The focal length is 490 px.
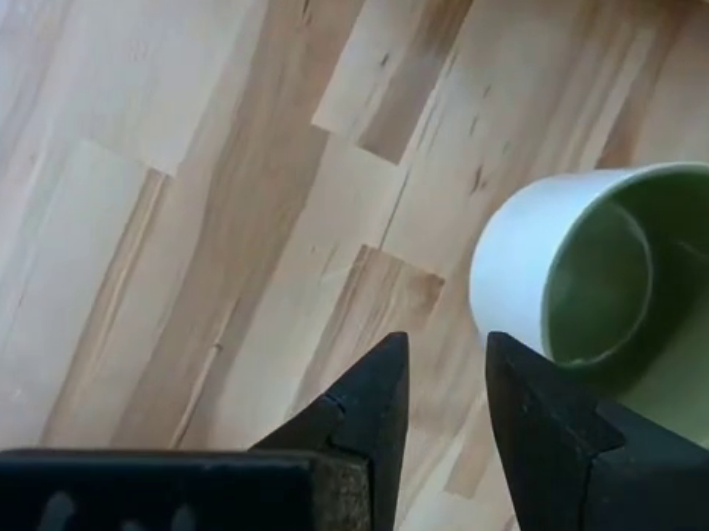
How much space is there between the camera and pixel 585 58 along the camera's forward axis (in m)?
0.23

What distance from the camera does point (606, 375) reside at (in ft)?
0.74

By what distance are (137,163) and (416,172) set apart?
0.404 feet

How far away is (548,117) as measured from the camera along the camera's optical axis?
9.04 inches

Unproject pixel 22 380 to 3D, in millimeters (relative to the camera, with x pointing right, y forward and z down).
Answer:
(-145, 231, 50)

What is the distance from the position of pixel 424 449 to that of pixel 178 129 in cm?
18.7

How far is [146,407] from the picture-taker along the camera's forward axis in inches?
9.17

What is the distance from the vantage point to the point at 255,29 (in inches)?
8.79

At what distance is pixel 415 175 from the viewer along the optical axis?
22.9 centimetres

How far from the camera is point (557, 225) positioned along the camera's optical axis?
0.16 m

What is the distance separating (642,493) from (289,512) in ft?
0.12

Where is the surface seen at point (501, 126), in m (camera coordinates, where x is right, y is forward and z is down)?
(0.071, 0.229, -0.066)

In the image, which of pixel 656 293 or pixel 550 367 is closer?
pixel 550 367

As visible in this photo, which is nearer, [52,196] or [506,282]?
[506,282]

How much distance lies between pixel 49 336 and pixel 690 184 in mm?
268

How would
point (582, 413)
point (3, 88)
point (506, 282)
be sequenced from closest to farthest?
1. point (582, 413)
2. point (506, 282)
3. point (3, 88)

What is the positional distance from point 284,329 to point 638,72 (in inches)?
8.43

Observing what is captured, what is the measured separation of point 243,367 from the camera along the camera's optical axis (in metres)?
0.23

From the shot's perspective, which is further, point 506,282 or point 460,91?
point 460,91

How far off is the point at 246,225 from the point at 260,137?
4.0 centimetres

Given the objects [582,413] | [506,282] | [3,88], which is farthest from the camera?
[3,88]

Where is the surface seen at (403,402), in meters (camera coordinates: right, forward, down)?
(0.009, 0.086, 0.024)

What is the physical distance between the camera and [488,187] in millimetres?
230
